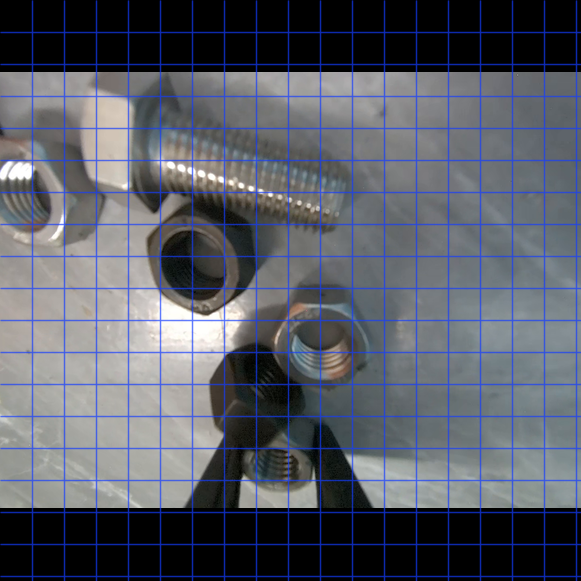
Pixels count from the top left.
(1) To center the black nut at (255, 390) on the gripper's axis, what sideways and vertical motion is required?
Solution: left: 0.005m / up: 0.033m
